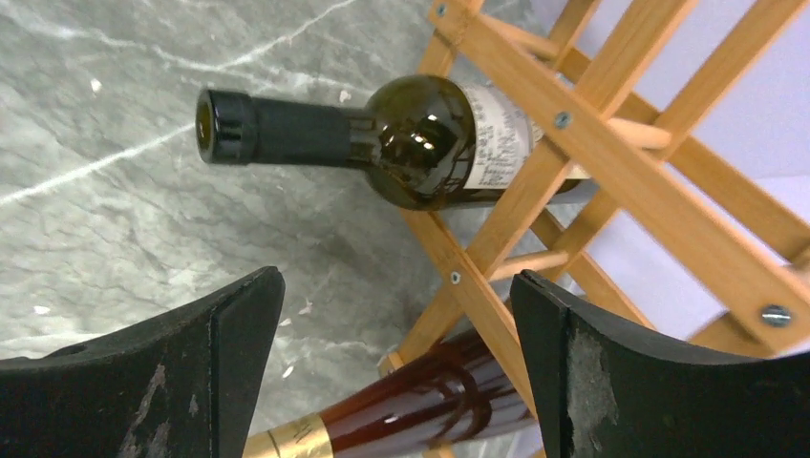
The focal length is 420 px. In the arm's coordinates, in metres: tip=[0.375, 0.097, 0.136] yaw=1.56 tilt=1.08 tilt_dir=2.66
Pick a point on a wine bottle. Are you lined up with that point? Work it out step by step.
Wine bottle: at (445, 401)
Where the gripper would land if lowered vertically: (260, 263)
Error right in the image ≈ 0.077 m
Error up in the image ≈ -0.078 m
Image right, in the arm's axes = (cos(yaw), sin(yaw)) = (cos(1.56), sin(1.56)) = (0.011, 1.000)
Image up, in the arm's axes = (-sin(yaw), cos(yaw)) = (-1.000, 0.011)
Move = error right * image right + error up * image up = 0.077 * (0.011, 1.000) + (-0.078) * (-1.000, 0.011) = (0.079, 0.076) m
Goal = tip + move = (0.375, 0.097) + (0.079, 0.076) = (0.454, 0.173) m
Distance to move = sqrt(0.079^2 + 0.076^2) = 0.110 m
Lined up (within 0.02 m)? 0.110 >= 0.02, so no
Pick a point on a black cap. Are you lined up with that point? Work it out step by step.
Black cap: at (226, 126)
Where the gripper would land if lowered vertically: (260, 263)
Error right in the image ≈ -0.048 m
Error up in the image ≈ 0.056 m
Image right, in the arm's axes = (cos(yaw), sin(yaw)) = (cos(1.56), sin(1.56)) = (0.011, 1.000)
Image up, in the arm's axes = (-sin(yaw), cos(yaw)) = (-1.000, 0.011)
Move = error right * image right + error up * image up = -0.048 * (0.011, 1.000) + 0.056 * (-1.000, 0.011) = (-0.057, -0.047) m
Goal = tip + move = (0.375, 0.097) + (-0.057, -0.047) = (0.318, 0.050) m
Distance to move = sqrt((-0.057)^2 + (-0.047)^2) = 0.074 m
Lined up (within 0.02 m)? 0.074 >= 0.02, so no
